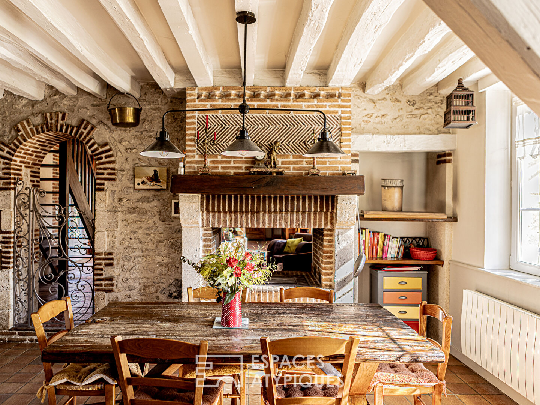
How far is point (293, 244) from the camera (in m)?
6.738
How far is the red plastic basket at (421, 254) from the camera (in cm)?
425.0
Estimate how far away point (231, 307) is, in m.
2.434
